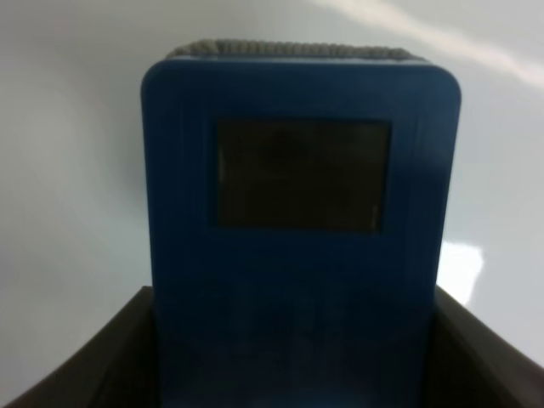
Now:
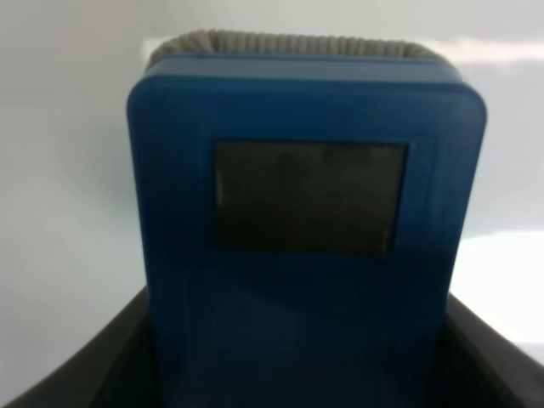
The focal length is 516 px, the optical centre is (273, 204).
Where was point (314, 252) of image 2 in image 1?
moved
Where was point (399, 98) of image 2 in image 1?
moved
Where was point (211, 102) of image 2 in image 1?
moved
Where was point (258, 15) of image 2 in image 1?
out of view
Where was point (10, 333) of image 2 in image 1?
out of view
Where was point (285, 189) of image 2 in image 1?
moved
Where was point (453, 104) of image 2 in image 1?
moved
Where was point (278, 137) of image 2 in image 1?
moved
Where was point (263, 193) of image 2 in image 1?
moved
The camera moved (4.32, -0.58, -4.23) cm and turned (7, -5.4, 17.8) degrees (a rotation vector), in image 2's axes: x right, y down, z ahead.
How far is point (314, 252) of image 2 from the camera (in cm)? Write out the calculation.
Same point in image 1: it moved, so can't triangulate
Estimated depth ≈ 8.8 cm
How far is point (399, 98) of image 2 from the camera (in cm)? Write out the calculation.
Same point in image 1: it moved, so can't triangulate
Estimated depth ≈ 7.7 cm
